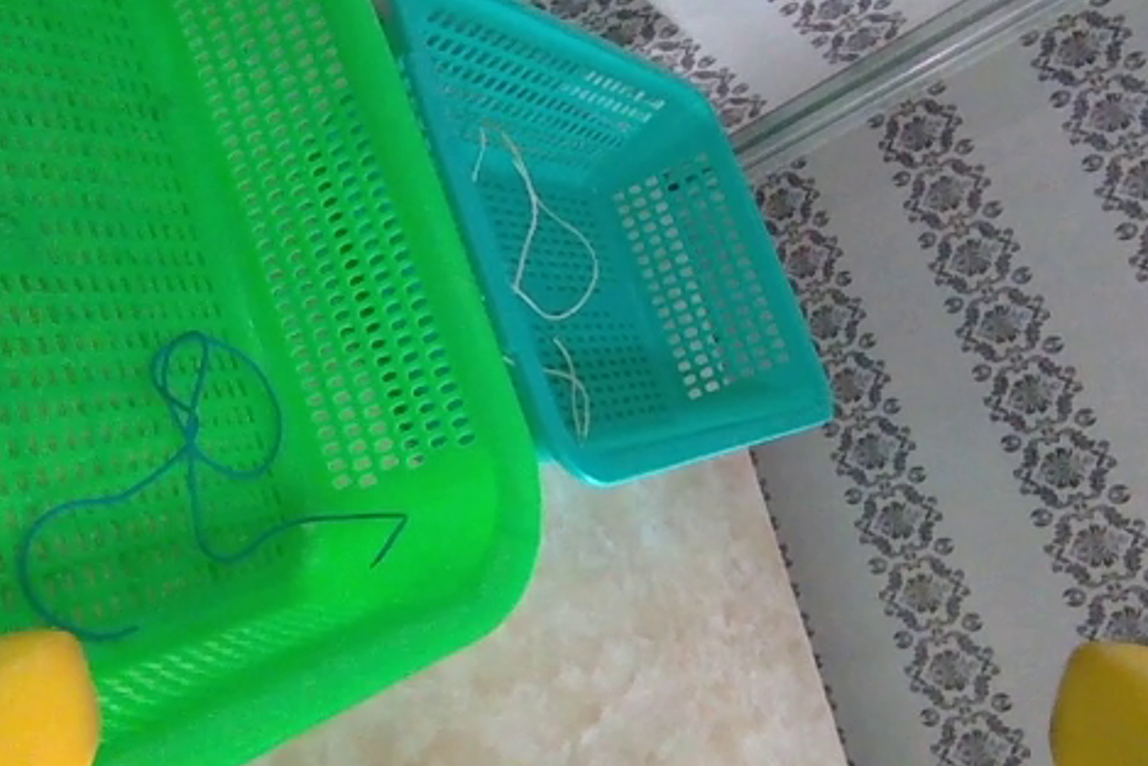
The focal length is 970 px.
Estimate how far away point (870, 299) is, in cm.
82.4
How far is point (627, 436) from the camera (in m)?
0.498
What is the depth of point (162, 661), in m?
0.308
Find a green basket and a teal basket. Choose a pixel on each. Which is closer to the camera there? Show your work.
Green basket: pixel (104, 113), depth ~ 39.7 cm
Teal basket: pixel (669, 353), depth ~ 70.2 cm
Comparison: 39.7 < 70.2
Closer: green basket
